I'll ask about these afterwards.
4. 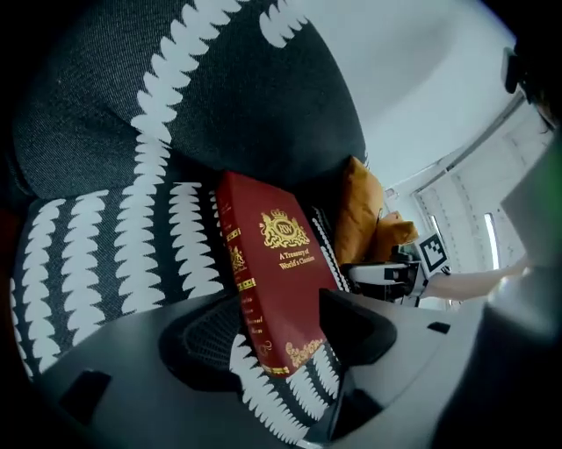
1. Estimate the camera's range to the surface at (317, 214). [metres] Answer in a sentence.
It's 0.513 m away.
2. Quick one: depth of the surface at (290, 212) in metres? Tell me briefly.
Estimated at 0.249 m.
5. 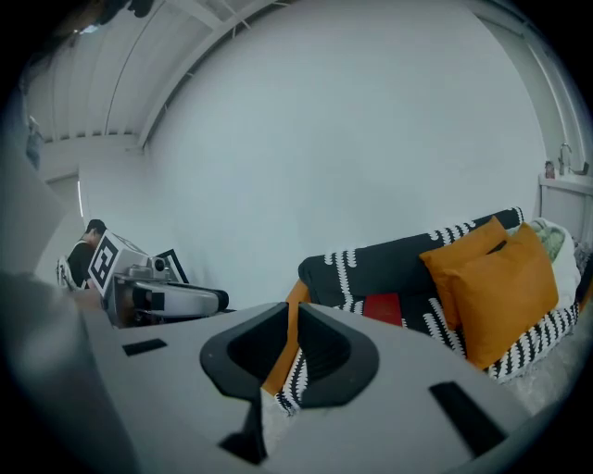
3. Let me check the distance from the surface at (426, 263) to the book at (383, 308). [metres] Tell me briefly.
About 0.304 m, straight-line.
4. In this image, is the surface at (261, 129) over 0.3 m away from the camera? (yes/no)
yes
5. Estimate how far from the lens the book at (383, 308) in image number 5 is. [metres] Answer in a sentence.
It's about 0.553 m away.
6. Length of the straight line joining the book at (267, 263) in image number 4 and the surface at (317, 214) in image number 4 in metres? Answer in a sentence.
I get 0.404 m.
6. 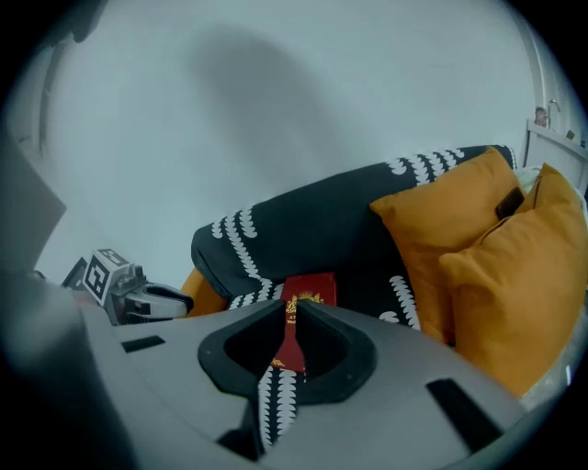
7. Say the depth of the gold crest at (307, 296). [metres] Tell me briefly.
Looks like 0.374 m.
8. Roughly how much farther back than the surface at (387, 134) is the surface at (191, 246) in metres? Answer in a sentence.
Depth difference is 0.228 m.
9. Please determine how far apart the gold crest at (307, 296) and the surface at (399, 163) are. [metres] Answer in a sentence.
I get 0.449 m.
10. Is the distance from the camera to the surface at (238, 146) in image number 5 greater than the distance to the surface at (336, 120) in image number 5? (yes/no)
yes
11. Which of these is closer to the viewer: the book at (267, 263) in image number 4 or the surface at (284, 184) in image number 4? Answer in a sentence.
Pretty sure it's the book at (267, 263) in image number 4.
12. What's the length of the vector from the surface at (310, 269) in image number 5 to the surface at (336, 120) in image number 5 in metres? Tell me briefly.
Close to 0.863 m.
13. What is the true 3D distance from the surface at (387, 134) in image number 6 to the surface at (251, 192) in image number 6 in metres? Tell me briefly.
Looks like 0.429 m.
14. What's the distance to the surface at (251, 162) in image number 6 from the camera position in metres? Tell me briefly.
Depth: 0.362 m.
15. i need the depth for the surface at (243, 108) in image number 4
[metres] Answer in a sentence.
The camera is 0.125 m from the surface at (243, 108) in image number 4.
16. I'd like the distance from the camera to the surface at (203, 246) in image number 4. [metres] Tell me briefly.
Roughly 0.157 m.
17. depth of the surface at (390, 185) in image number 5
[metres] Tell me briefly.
0.605 m.
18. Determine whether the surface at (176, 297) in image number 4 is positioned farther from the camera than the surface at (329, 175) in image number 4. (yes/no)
no
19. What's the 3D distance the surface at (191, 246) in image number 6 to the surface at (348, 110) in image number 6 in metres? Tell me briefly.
Around 0.726 m.
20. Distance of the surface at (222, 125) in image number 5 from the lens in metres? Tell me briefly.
Looks like 0.811 m.
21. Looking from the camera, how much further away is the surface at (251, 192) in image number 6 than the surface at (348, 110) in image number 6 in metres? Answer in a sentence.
It's 0.147 m deeper.
